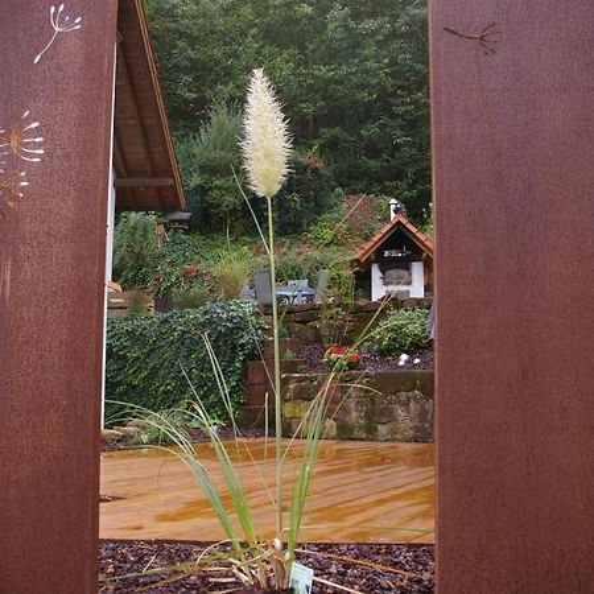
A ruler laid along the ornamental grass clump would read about 5 feet.
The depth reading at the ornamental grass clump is 10 feet.
